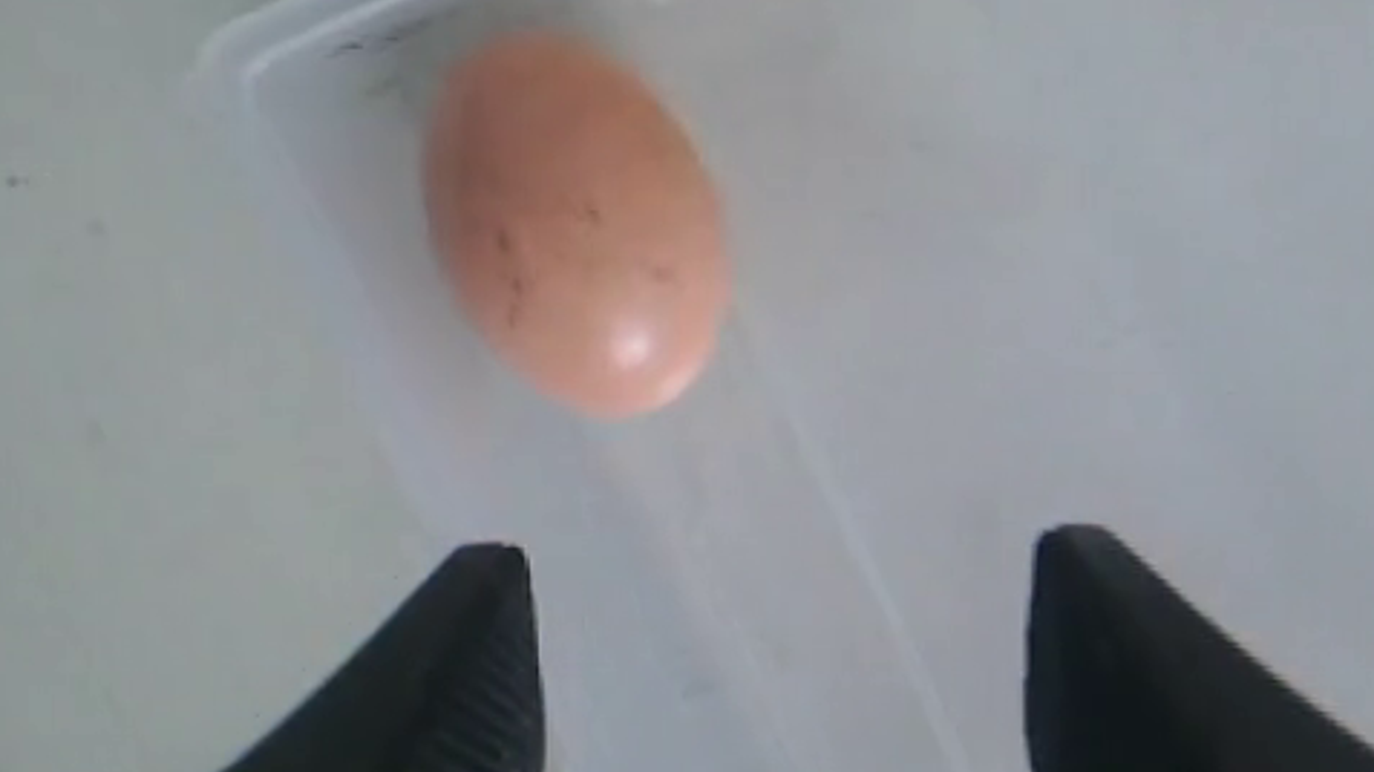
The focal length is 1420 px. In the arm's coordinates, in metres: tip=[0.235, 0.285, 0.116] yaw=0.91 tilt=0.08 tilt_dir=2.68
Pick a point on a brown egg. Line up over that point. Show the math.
Brown egg: pixel (571, 200)
Spot straight below the gripper: (772, 241)
Offset right in the image ≈ -0.028 m
Offset up in the image ≈ 0.019 m
Image right, in the arm's axes = (cos(yaw), sin(yaw)) = (cos(0.91), sin(0.91)) = (0.614, 0.790)
Image up, in the arm's axes = (-sin(yaw), cos(yaw)) = (-0.790, 0.614)
Move = offset right * image right + offset up * image up = -0.028 * (0.614, 0.790) + 0.019 * (-0.790, 0.614) = (-0.032, -0.010) m
Goal = tip + move = (0.235, 0.285) + (-0.032, -0.010) = (0.203, 0.275) m
Length of the move = sqrt((-0.032)^2 + (-0.010)^2) = 0.034 m
Lined up to begin with (within 0.02 m)? 0.034 >= 0.02, so no
